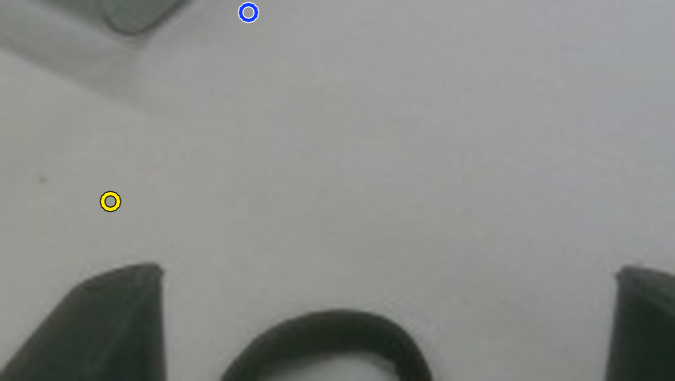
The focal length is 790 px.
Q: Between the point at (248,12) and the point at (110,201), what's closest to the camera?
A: point at (110,201)
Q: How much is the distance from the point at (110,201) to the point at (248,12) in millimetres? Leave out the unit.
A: 77
